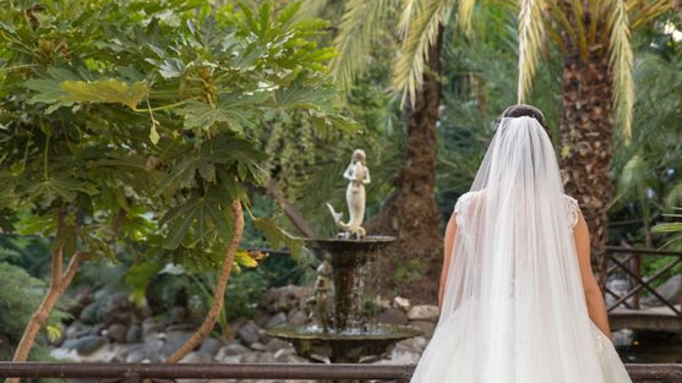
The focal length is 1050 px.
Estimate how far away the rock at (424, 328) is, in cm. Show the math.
Endpoints: (408, 324), (434, 328)
Actual span ≈ 37.0 cm
Span in pixels = √((434 - 408)² + (328 - 324)²) = 26 px
Distance = focal length × actual span / span in pixels = 1050 × 37.0 / 26 = 1494.2 cm
